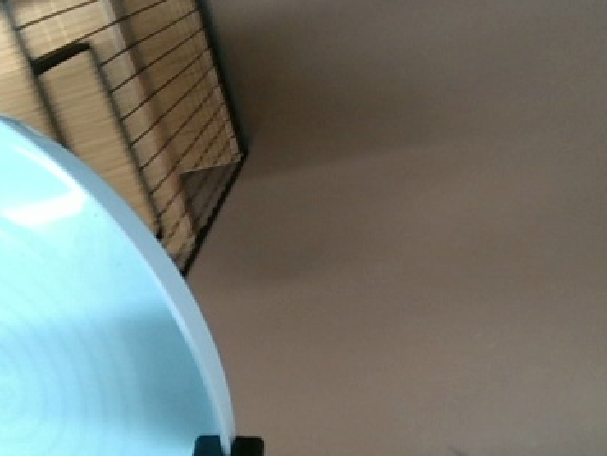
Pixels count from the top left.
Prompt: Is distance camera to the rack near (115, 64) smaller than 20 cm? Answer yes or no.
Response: no

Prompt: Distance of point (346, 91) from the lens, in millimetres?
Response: Point (346, 91) sits about 466 mm away.

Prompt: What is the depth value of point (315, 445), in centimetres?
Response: Close to 63.2 cm.

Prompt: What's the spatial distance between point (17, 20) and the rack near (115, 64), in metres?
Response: Looks like 0.068 m.

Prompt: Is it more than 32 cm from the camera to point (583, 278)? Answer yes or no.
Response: yes

